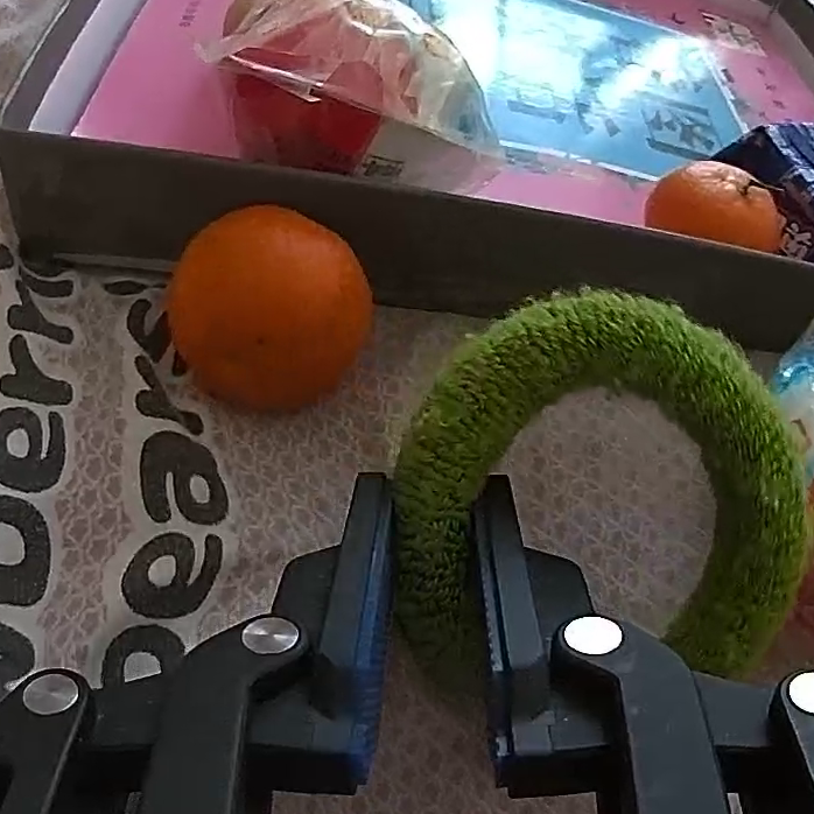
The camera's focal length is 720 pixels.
true width of the larger orange at pixel (269, 304) (cm): 3.8
the grey shallow box at pixel (334, 223) camera range (cm): 14.4
